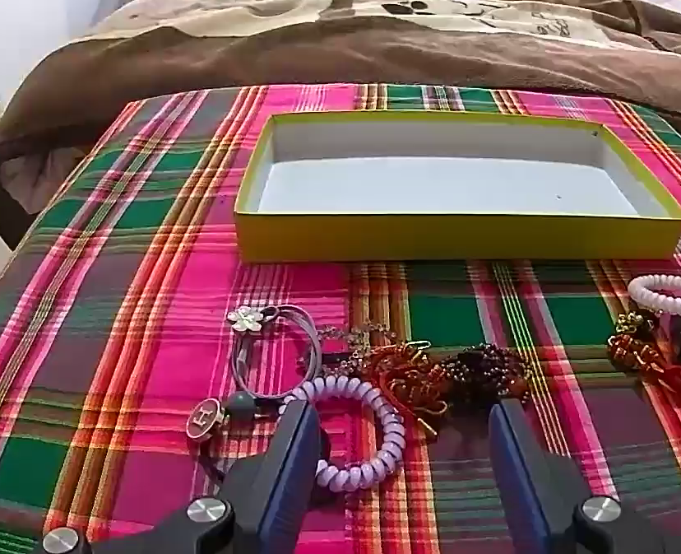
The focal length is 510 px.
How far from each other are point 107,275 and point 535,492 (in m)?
0.28

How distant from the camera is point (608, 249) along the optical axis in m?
0.28

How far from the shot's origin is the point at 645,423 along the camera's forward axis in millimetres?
196

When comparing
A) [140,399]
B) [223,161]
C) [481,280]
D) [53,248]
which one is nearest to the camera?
[140,399]

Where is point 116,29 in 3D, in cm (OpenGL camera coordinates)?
(-48.6, 51.1, -89.7)

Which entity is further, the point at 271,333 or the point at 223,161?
the point at 223,161

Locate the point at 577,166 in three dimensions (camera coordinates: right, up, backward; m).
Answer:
(0.195, 0.093, -0.380)

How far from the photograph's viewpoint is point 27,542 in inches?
6.25

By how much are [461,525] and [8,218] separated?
109.0 centimetres

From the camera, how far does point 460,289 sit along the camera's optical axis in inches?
10.73

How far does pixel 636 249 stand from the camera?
0.28 metres

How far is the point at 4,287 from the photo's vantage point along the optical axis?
28.1cm

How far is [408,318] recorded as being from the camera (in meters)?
0.26

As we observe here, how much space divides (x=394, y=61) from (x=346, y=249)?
2.106ft

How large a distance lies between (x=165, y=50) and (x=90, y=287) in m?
0.71

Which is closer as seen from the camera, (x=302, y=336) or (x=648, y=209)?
(x=302, y=336)

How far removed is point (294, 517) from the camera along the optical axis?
0.09 meters

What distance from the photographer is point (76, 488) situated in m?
0.18

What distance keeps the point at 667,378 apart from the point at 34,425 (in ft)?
1.02

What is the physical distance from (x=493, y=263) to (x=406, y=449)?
0.443 feet

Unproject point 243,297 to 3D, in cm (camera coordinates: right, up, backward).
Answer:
(-5.3, -1.1, -27.2)

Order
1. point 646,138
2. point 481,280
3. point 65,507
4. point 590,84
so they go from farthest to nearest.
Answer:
point 590,84
point 646,138
point 481,280
point 65,507
